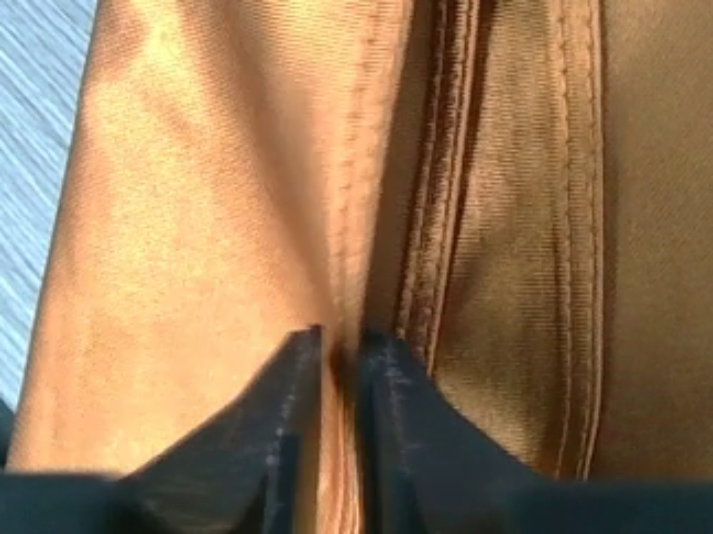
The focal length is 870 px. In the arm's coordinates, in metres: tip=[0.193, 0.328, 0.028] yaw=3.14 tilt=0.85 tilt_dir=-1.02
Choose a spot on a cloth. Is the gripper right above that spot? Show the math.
Cloth: pixel (608, 60)
Spot straight below the gripper: (343, 355)
Error right in the picture ≈ 0.041 m
Error up in the picture ≈ 0.050 m
Picture right, in the arm's axes = (cos(yaw), sin(yaw)) = (cos(3.14), sin(3.14)) = (-1.000, 0.002)
Picture up, in the arm's axes = (-sin(yaw), cos(yaw)) = (-0.002, -1.000)
Move = error right × picture right + error up × picture up = 0.041 × (-1.000, 0.002) + 0.050 × (-0.002, -1.000) = (-0.041, -0.050) m
Target = tip + move = (0.193, 0.328) + (-0.041, -0.050) = (0.152, 0.278) m
Length of the move = √((-0.041)² + (-0.050)²) = 0.065 m
Lined up (within 0.02 m)? 0.065 ≥ 0.02, so no
